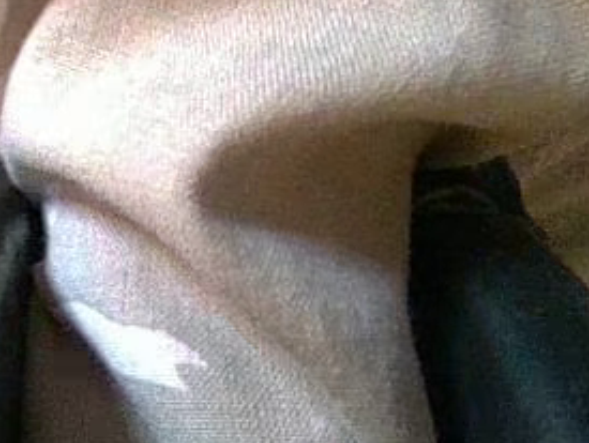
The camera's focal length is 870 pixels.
Now find how far pixel <463, 99> is from pixel <54, 319>. [inches] Answer in JSON.
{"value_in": 1.5}
In three-dimensional space, how far apart are pixel <335, 343> and pixel <208, 71> in inches? Answer in JSON.
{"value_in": 0.9}
Checking: how far is pixel <330, 304> from the cloth at pixel <213, 304> in inches? Answer in JSON.
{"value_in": 0.4}
How far apart are pixel <403, 242> and pixel <285, 277> in real space, point to point in inches? Answer in JSON.
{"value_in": 0.4}
Let me know the depth of the cloth at pixel <213, 304>. [inches] Answer in JSON.
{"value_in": 2.6}
Range to pixel <335, 343> in inches? Answer in JSON.
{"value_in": 2.5}
What is the depth value of pixel <54, 319> in inches? Answer in JSON.
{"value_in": 2.9}
Depth of pixel <463, 99> from the viewer in inches? Answer in JSON.
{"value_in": 2.4}
